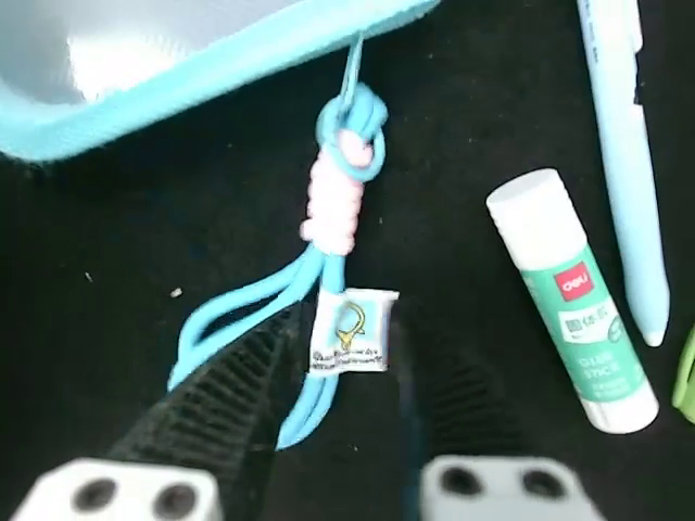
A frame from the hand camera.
Q: Suppose the translucent light-blue pouch stays put and the small white tag near (351, 325) gets nudged toward it. Seen from the camera, does the small white tag near (351, 325) slide left or right?
A: left
Q: In the image, which direction should the translucent light-blue pouch be nudged to increase its distance from the small white tag near (351, 325), left or right?
A: left
